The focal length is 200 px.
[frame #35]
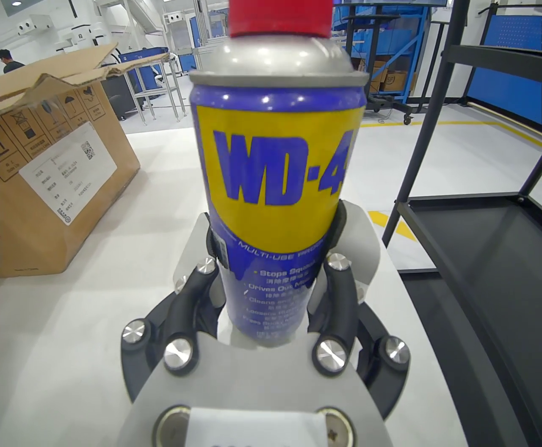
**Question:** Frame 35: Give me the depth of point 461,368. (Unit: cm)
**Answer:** ~51.8cm.

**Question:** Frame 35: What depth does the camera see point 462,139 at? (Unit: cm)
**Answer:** ~167.1cm.

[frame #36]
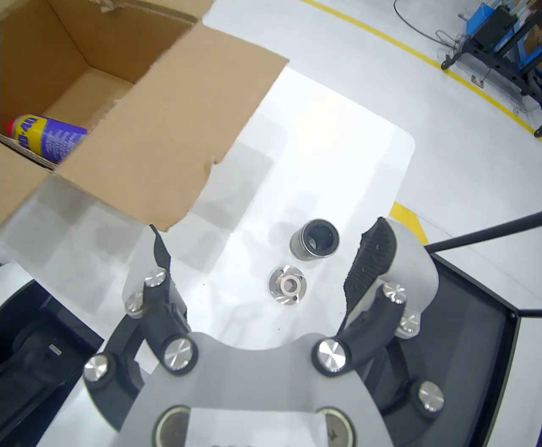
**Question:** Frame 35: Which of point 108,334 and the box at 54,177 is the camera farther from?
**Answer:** The box at 54,177.

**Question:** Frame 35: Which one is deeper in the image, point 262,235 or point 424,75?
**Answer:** Point 424,75.

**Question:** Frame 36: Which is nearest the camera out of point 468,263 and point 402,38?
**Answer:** Point 468,263.

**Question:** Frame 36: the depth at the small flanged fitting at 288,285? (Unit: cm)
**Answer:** ~30.1cm.

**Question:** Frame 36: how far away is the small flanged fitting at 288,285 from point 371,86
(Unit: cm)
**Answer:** ~162.0cm.

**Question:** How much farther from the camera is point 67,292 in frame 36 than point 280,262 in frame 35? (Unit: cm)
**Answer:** 19.4cm.

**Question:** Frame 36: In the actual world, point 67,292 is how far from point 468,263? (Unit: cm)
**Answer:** ~158.8cm.

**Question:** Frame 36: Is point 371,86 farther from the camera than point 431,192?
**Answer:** Yes.

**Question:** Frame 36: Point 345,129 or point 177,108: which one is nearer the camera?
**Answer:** Point 177,108.

